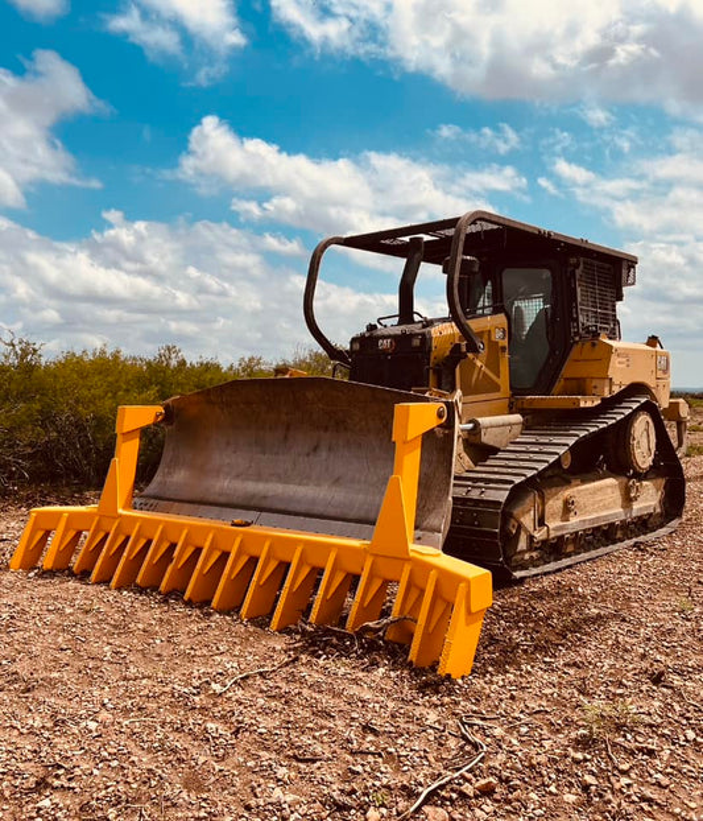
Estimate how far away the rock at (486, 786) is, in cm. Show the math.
Edge pixels: (474, 786), (496, 786)
True size ≈ 8.1 cm
Apparent size = 496 - 474 = 22 px
Focal length ≈ 790 px
Distance from the camera = focal length × true size / apparent size = 790 × 8.1 / 22 = 290.9 cm
